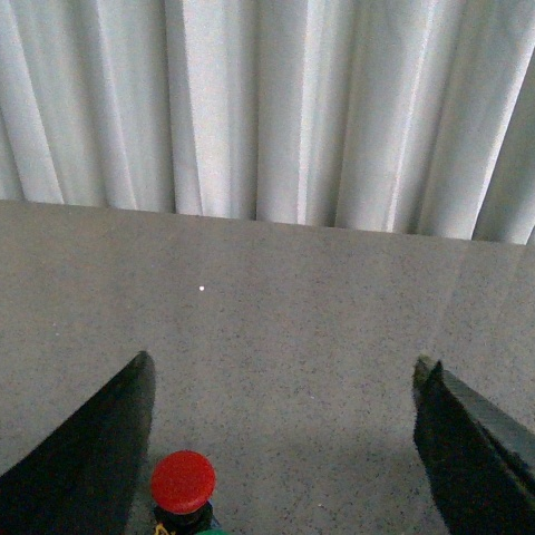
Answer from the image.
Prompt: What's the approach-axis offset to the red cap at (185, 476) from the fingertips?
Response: 8.7 cm.

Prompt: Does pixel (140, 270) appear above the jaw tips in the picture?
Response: Yes.

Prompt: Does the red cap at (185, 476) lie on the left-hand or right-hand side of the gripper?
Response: Left.

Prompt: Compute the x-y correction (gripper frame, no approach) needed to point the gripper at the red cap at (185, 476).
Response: Left: 4.1 cm, then down: 16.2 cm.

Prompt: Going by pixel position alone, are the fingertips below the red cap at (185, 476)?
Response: No.

